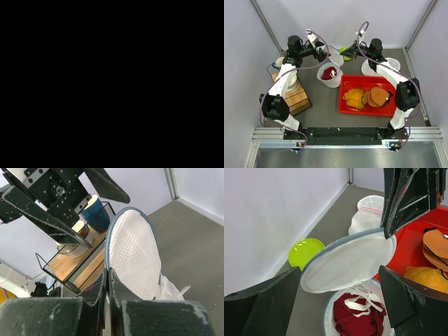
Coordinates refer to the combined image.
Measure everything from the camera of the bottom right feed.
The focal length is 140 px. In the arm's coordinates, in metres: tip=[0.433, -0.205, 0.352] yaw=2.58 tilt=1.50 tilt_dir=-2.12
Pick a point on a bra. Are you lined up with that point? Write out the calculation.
Bra: pixel (358, 316)
Going straight down, the gripper lands at: (352, 315)
Offset right in the image: about 0.015 m
Offset up in the image: about -0.003 m
Image right, in the arm's axes = (cos(yaw), sin(yaw)) = (cos(2.58), sin(2.58)) = (-0.846, 0.533)
Image up, in the arm's axes = (-sin(yaw), cos(yaw)) = (-0.533, -0.846)
Move = offset right * image right + offset up * image up = 0.015 * (-0.846, 0.533) + (-0.003) * (-0.533, -0.846) = (-0.011, 0.011) m
New position = tip + move = (0.433, -0.205) + (-0.011, 0.011) = (0.422, -0.194) m
Length of the move = sqrt((-0.011)^2 + 0.011^2) = 0.016 m
Lined up (within 0.02 m)? 0.016 < 0.02, so yes
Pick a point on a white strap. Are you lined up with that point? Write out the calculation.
White strap: pixel (368, 296)
Going straight down, the gripper lands at: (352, 315)
Offset right in the image: about 0.042 m
Offset up in the image: about 0.041 m
Image right, in the arm's axes = (cos(yaw), sin(yaw)) = (cos(2.58), sin(2.58)) = (-0.846, 0.533)
Image up, in the arm's axes = (-sin(yaw), cos(yaw)) = (-0.533, -0.846)
Move = offset right * image right + offset up * image up = 0.042 * (-0.846, 0.533) + 0.041 * (-0.533, -0.846) = (-0.057, -0.012) m
New position = tip + move = (0.433, -0.205) + (-0.057, -0.012) = (0.376, -0.217) m
Length of the move = sqrt((-0.057)^2 + (-0.012)^2) = 0.058 m
Lined up (within 0.02 m)? 0.058 >= 0.02, so no
